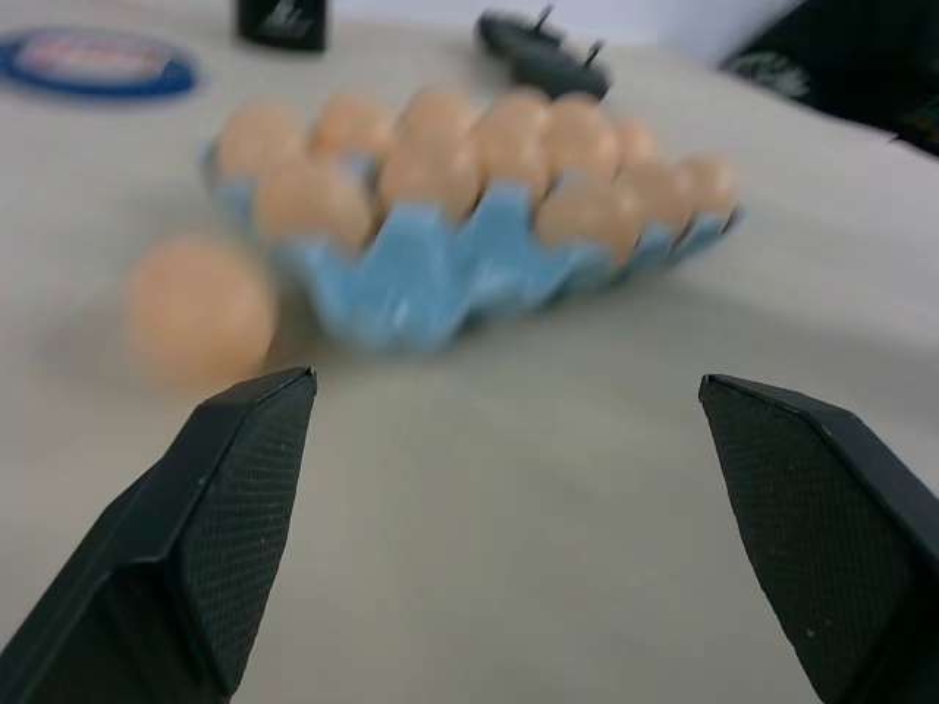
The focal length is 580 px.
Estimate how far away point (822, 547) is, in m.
0.07
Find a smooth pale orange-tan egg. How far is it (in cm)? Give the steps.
Position in the image: (311, 198)
Endpoints: (256, 192), (375, 213)
Size in pixels = sqrt((375 - 256)^2 + (213 - 192)^2) = 121 px
Actual size: about 4.2 cm
Distance from the camera = focal length * actual size / size in pixels = 580 * 4.2 / 121 = 20.1 cm
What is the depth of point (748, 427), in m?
0.09
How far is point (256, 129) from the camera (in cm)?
22.8
